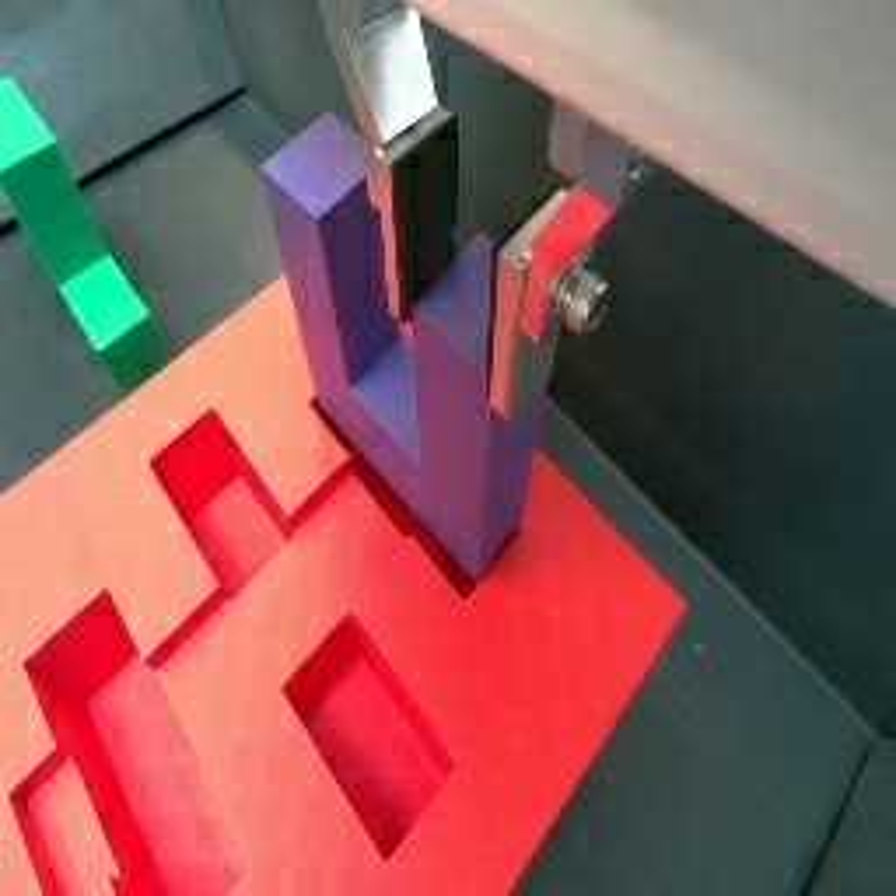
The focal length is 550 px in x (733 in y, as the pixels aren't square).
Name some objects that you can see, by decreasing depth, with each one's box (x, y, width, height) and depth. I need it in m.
1. green block: [63, 256, 101, 136]; 0.298 m
2. red puzzle board: [0, 280, 682, 616]; 0.215 m

